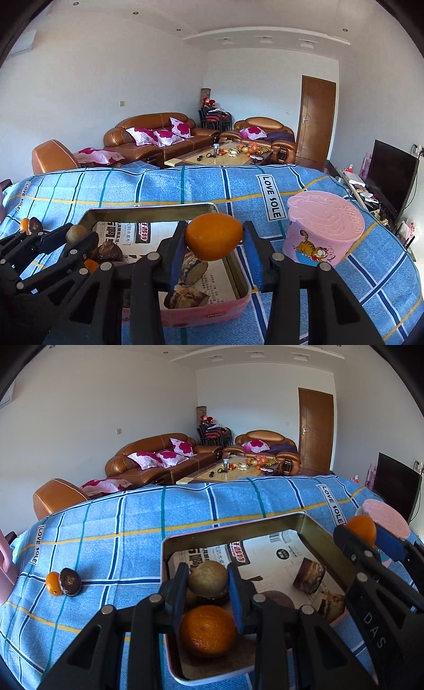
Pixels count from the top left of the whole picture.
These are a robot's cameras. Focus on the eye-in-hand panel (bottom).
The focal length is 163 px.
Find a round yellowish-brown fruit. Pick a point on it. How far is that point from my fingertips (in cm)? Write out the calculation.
Where the fingertips would meet: pixel (207, 568), depth ≈ 13.1 cm
Round yellowish-brown fruit: pixel (208, 577), depth ≈ 10.1 cm
Ahead = object depth - fingertip depth = 10.1 - 13.1 = -3.0 cm
Right of the fingertips ≈ 0.1 cm
Down from the fingertips ≈ -0.2 cm
Total distance = √(ahead² + right² + down²) = √((-3.0)² + 0.1² + (-0.2)²) = 3.0 cm
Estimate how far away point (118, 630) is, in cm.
6.0
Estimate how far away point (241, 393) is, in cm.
290.0
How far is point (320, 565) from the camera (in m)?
0.139
